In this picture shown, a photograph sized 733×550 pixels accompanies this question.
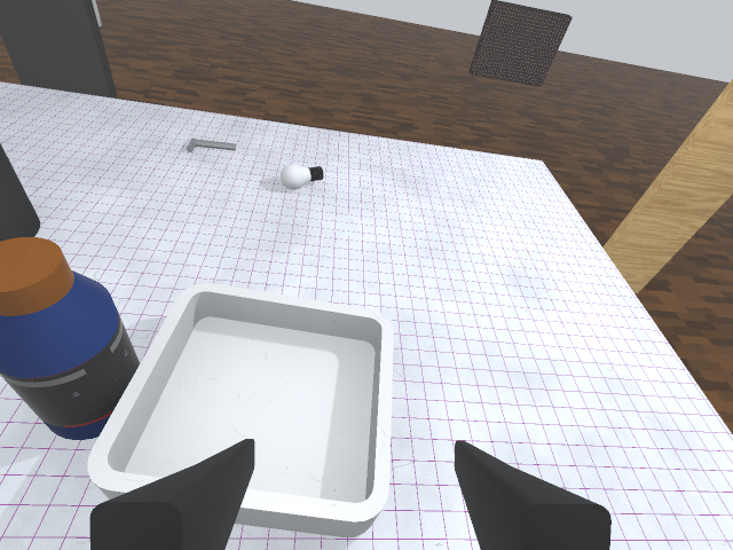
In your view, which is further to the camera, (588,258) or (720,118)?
(720,118)

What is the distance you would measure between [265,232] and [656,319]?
1.51 meters

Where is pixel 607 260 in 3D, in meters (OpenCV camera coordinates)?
(0.240, -0.014, 0.392)

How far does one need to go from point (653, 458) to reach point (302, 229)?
300 mm

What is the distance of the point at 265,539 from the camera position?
184 millimetres

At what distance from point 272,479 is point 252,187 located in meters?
0.27

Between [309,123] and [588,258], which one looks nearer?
[588,258]

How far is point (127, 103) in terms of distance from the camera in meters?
0.46

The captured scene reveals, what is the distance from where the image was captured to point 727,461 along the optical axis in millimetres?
253

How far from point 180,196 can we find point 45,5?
1922mm

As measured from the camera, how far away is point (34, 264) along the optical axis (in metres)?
0.15

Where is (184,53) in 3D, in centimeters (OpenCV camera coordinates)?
(-110.2, -134.6, 239.0)

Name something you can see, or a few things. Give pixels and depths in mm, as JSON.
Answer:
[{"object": "hex key", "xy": [210, 144], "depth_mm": 415}, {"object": "bulb", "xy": [300, 175], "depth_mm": 375}, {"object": "bottle", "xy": [61, 339], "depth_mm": 156}, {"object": "tray", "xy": [267, 395], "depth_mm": 230}]

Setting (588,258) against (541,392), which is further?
(588,258)

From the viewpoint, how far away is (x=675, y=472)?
0.24 meters

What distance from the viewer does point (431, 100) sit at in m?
2.51

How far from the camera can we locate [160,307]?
0.870 feet

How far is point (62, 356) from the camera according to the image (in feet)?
0.52
